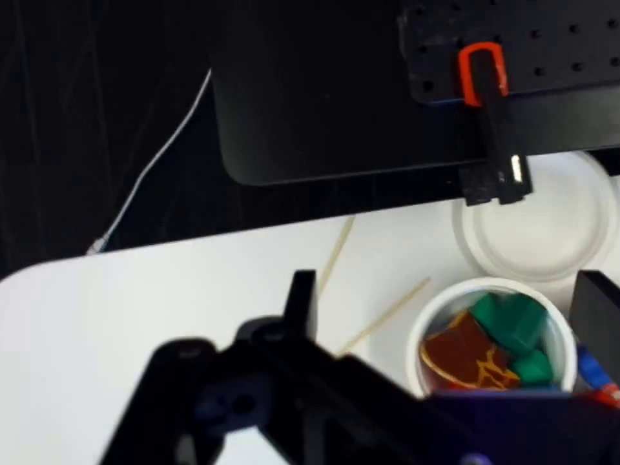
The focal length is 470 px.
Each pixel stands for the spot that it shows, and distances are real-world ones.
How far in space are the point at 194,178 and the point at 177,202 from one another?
73 mm

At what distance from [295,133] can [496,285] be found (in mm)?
241

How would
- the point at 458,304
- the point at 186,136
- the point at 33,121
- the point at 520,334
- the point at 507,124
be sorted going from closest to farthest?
1. the point at 507,124
2. the point at 520,334
3. the point at 458,304
4. the point at 186,136
5. the point at 33,121

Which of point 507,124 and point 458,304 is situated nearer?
point 507,124

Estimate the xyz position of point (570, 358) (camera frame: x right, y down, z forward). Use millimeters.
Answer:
(248, 120, 431)

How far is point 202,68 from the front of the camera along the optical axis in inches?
48.25

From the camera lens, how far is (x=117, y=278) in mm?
528

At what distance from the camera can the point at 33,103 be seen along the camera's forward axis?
1314 millimetres

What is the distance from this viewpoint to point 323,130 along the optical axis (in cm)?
36.7

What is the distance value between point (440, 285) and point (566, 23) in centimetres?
26.8

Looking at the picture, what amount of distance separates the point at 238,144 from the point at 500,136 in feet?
0.645

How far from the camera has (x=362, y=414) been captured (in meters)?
0.081

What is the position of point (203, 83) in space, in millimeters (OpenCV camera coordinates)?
(-265, -375, 1226)

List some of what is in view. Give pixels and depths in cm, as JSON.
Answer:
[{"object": "table", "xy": [93, 310], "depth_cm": 53.4}]

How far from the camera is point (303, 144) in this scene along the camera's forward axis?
0.370 m

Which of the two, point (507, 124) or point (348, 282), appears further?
point (348, 282)

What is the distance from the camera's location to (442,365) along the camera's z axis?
447 millimetres

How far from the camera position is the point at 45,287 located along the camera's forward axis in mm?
538
